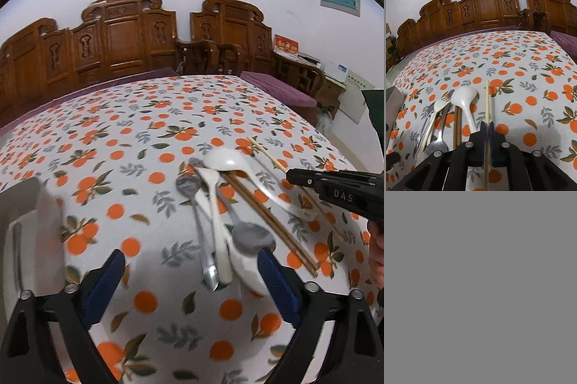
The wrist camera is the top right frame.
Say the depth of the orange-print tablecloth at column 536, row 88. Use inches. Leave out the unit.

7.0

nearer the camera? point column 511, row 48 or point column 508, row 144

point column 508, row 144

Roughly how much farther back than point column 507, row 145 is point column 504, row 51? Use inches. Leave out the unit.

8.6

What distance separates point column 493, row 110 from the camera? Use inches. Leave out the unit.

6.7

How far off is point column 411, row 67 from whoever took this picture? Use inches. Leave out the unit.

17.4

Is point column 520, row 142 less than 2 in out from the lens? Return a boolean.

False

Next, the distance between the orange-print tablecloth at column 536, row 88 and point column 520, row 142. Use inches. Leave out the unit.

4.5

